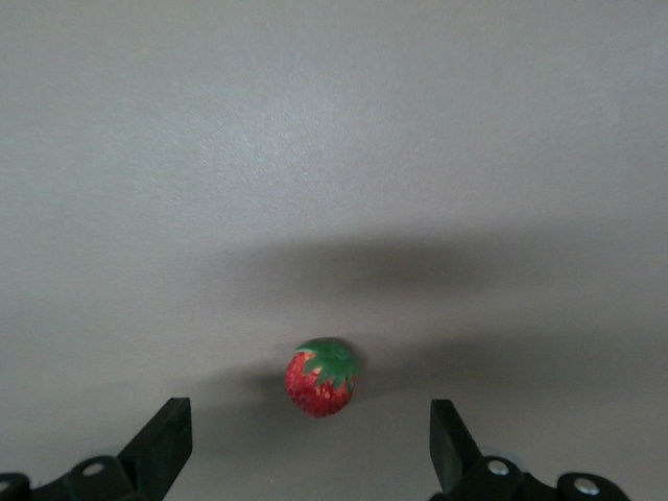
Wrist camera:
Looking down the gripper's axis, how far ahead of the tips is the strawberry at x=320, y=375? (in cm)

0.9 cm.

